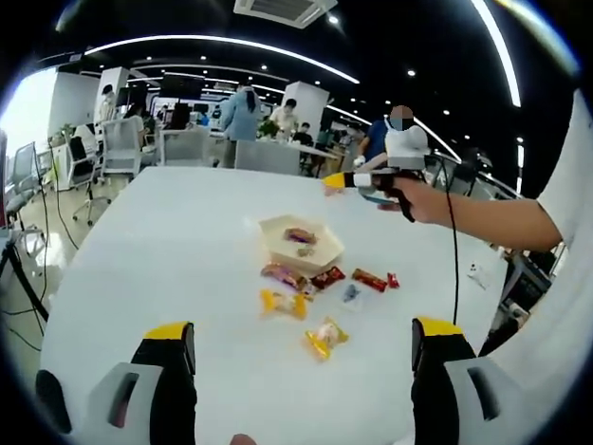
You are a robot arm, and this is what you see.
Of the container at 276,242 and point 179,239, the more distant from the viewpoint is the container at 276,242.
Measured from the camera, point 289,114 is 369.2 centimeters away.
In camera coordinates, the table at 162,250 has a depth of 35.1 centimeters.
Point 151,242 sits 35.9 centimeters from the camera.
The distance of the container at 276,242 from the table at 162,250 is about 26.6 centimeters.
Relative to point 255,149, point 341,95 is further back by 398.3 centimeters.
